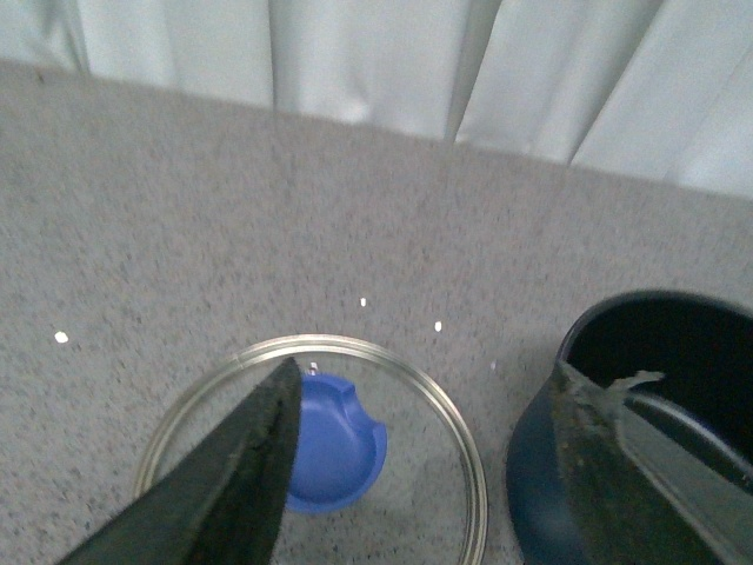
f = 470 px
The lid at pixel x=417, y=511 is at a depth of 227 millimetres.
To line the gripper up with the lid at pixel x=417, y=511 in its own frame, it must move 140 millimetres down.
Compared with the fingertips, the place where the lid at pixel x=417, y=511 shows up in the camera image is lower.
